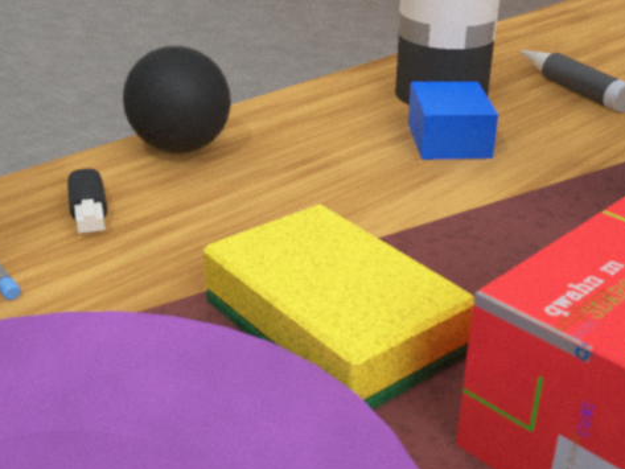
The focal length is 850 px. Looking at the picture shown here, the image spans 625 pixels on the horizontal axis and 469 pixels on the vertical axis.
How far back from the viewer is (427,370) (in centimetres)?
29.9

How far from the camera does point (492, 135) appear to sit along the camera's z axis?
0.46 meters

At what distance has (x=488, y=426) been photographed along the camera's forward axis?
0.26 meters

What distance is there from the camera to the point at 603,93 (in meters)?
0.53

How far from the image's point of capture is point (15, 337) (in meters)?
0.30

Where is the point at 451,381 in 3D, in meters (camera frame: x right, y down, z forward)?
(0.050, 0.052, 0.302)

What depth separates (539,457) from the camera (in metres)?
0.25

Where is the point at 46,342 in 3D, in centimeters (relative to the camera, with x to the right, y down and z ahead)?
(-9.2, 3.7, 29.8)

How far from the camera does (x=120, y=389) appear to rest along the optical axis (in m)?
0.28

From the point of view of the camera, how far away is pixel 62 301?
0.35 meters

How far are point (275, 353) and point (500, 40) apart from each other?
0.44m

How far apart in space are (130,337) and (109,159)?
7.32 inches

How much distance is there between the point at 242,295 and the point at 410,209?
5.04 inches

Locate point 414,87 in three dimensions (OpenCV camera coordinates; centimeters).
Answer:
(5.8, -8.4, 48.8)

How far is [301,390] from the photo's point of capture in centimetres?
27.5
